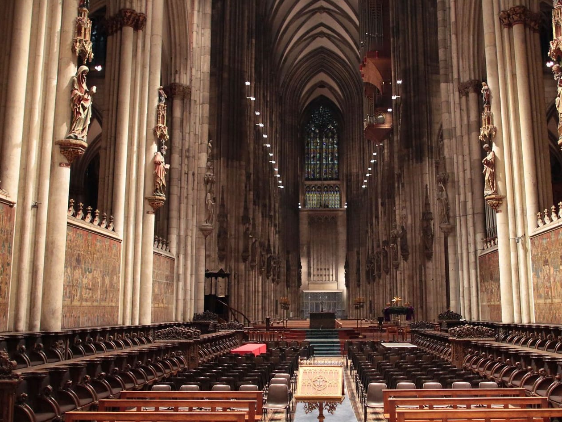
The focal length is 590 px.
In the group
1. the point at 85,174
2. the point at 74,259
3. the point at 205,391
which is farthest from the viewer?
the point at 85,174

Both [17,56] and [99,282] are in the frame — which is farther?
[99,282]

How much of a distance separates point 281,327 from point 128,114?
14826 mm

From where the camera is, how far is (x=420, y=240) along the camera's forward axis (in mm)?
31735

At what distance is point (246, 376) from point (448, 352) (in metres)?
7.56

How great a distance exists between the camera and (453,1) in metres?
24.5

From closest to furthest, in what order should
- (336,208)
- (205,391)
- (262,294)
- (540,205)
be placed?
(205,391)
(540,205)
(262,294)
(336,208)

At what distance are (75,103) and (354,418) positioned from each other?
7.97m

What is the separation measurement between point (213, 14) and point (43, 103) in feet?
77.1

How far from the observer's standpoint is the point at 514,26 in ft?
58.7

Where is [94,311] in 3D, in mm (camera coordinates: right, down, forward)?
(-4595, 2492, 14910)

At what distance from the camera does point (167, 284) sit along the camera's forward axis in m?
21.7

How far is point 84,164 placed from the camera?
30.7m

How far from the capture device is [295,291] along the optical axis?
64.3 meters

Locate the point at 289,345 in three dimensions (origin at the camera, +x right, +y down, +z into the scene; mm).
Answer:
(297, 4677, 20416)

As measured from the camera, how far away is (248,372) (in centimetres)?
1100

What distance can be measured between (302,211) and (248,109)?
34.4 m

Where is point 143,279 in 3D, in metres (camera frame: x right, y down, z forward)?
(-4.09, 2.05, 17.95)

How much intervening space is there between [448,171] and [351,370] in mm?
11775

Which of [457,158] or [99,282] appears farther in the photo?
[457,158]

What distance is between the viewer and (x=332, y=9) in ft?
186

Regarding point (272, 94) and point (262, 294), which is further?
point (272, 94)

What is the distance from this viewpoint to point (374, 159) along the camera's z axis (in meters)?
50.8
